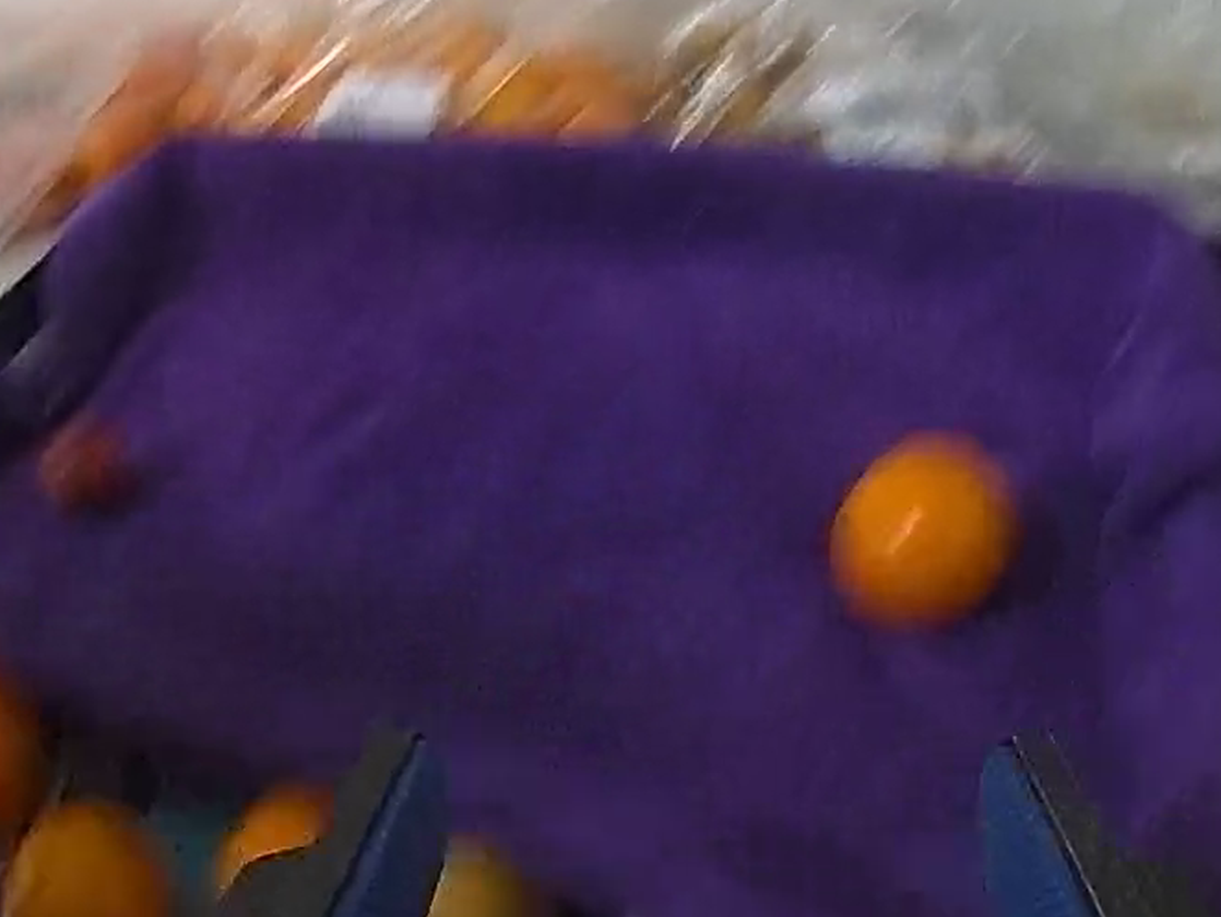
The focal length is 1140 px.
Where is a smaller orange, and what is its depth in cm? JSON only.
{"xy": [928, 519], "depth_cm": 21.8}
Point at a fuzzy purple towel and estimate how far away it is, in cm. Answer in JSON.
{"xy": [498, 445], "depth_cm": 27.7}
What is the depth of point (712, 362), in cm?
29.5
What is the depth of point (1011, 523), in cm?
24.5
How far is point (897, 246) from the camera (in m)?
0.306
